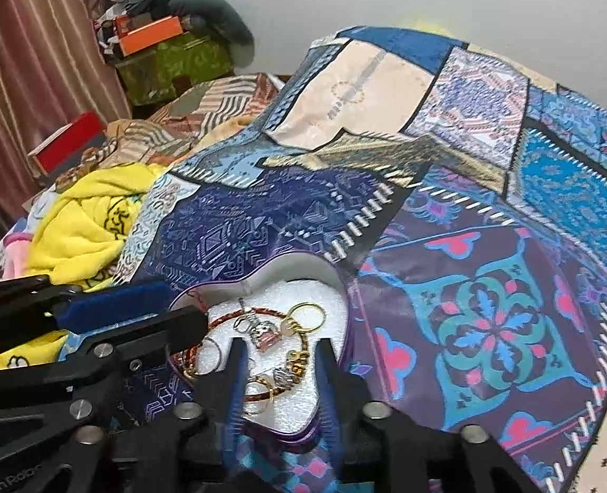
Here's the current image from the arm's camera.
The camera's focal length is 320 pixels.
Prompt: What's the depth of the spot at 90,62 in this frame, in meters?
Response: 1.196 m

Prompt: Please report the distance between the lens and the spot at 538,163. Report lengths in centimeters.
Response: 37.8 cm

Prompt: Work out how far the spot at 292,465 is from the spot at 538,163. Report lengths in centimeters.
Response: 49.0 cm

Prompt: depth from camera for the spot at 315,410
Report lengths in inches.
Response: 4.8 in

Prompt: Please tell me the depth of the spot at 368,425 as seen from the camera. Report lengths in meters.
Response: 0.073 m

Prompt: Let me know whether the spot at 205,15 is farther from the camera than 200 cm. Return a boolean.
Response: false

